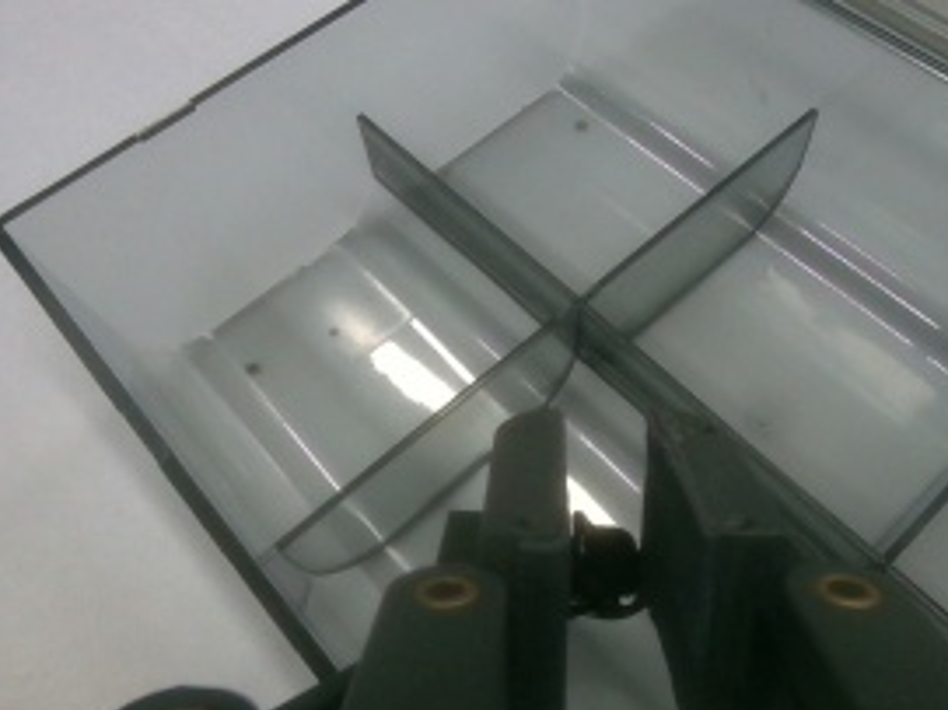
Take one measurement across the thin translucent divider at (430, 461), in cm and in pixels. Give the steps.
Physical span ≈ 5.7 cm
Edges: (303, 565), (574, 344)
Span in pixels = sqrt((574 - 303)^2 + (565 - 344)^2) = 350 px
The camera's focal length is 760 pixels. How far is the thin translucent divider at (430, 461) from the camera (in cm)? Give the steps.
Distance = focal length * physical span / span in pixels = 760 * 5.7 / 350 = 12.4 cm
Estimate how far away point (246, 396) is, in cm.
15.0
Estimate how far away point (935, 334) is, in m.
0.144
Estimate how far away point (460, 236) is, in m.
0.147
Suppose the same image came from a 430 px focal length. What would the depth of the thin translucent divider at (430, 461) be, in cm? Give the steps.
Distance = focal length * physical span / span in pixels = 430 * 5.7 / 350 = 7.0 cm
